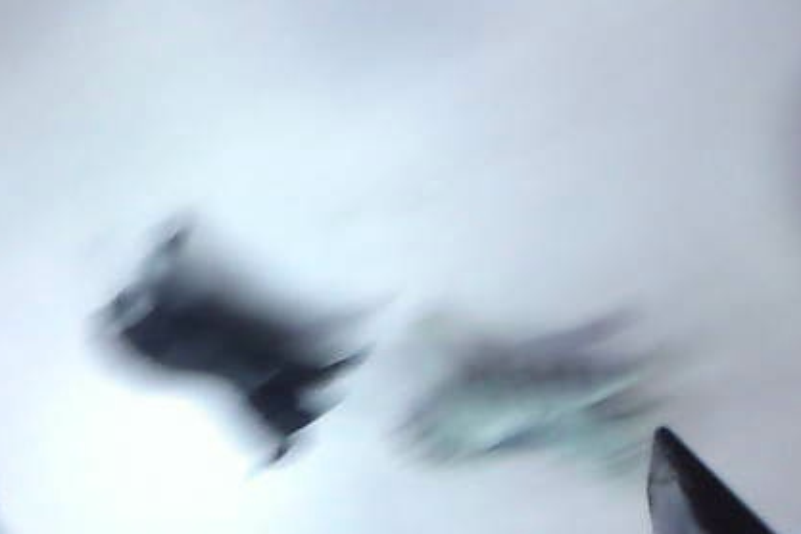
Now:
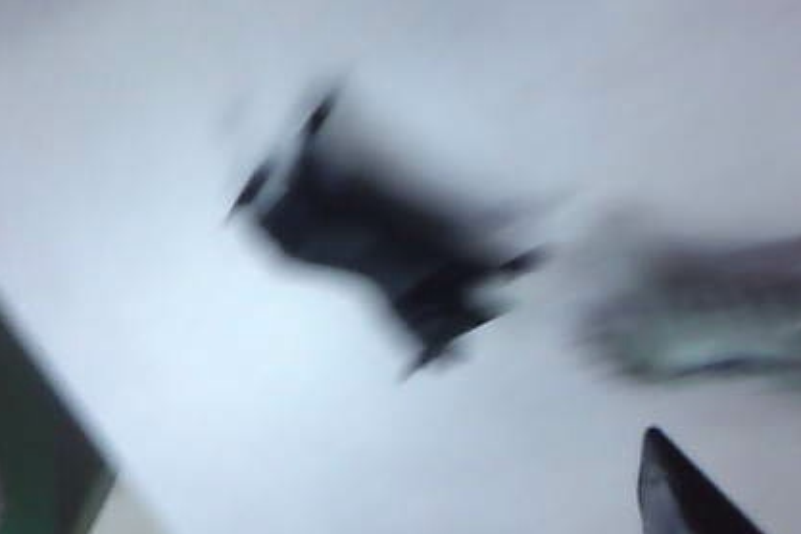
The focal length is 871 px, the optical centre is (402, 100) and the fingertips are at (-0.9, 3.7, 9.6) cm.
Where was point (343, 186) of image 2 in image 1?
[199, 301]
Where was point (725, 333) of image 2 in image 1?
[518, 413]
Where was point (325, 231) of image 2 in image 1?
[184, 341]
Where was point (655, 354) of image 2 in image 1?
[460, 436]
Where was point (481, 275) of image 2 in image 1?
[314, 376]
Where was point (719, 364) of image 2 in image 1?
[512, 441]
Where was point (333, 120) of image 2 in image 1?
[190, 243]
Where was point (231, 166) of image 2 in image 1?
[97, 290]
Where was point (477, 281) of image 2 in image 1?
[310, 382]
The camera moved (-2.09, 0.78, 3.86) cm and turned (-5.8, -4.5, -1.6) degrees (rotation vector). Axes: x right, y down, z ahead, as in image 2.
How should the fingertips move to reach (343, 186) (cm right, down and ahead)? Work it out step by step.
Same point in image 1: (199, 301)
Lens distortion: small
Corrected for the turn = (199, 301) rotated by (5.8, 4.5, 1.6) degrees = (269, 203)
Parallax in x = 269 - 343 = -74 px
Pixels from centre = 269 - 402 = -133 px
Depth = (focal length * move right - pixels from centre * move ahead) / parallax = (871 * (-2.09) - (-133) * 3.86) / (-74) = (-1820.39 - (-513.38)) / (-74) = -1307.01 / (-74) = 17.7 cm
Right of the camera = (x - centre x) * depth / focal length = (343 - 402) * 17.7 / 871 = -1.2 cm
Down from the camera = (y - centre y) * depth / focal length = (186 - 100) * 17.7 / 871 = 1.7 cm
Offset = (right, down, depth) - fingertips = (-1.2, 1.7, 17.7) - (-0.9, 3.7, 9.6) = (-0.3, -2.0, 8.1) cm
Between the fingers? no
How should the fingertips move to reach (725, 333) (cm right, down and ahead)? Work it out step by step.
Same point in image 1: (518, 413)
Lens distortion: small
Corrected for the turn = (518, 413) rotated by (5.8, 4.5, 1.6) degrees = (576, 324)
Parallax in x = 576 - 725 = -149 px
Pixels from centre = 576 - 402 = 174 px
Depth = (focal length * move right - pixels from centre * move ahead) / parallax = (871 * (-2.09) - 174 * 3.86) / (-149) = (-1820.39 - 671.64) / (-149) = -2492.03 / (-149) = 16.7 cm
Right of the camera = (x - centre x) * depth / focal length = (725 - 402) * 16.7 / 871 = 6.2 cm
Down from the camera = (y - centre y) * depth / focal length = (333 - 100) * 16.7 / 871 = 4.5 cm
Offset = (right, down, depth) - fingertips = (6.2, 4.5, 16.7) - (-0.9, 3.7, 9.6) = (7.1, 0.8, 7.1) cm
Between the fingers? no
